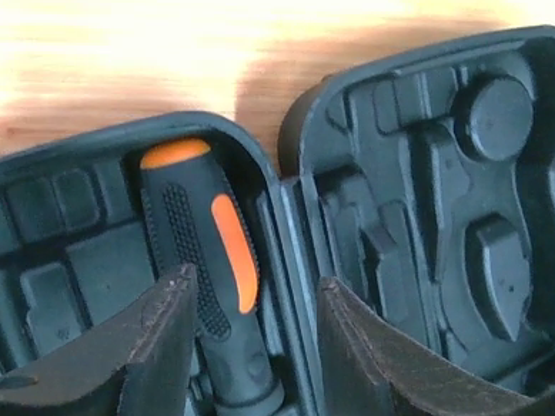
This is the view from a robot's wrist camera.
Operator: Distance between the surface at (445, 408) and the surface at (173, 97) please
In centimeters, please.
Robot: ~15.5 centimeters
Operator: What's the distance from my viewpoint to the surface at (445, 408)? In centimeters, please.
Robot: 6.2 centimeters or so.
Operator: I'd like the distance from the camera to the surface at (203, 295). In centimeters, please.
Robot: About 17.6 centimeters.
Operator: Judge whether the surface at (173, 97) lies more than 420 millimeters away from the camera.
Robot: No
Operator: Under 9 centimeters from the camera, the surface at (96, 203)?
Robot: No
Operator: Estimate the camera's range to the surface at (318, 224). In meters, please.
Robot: It's 0.195 meters away.
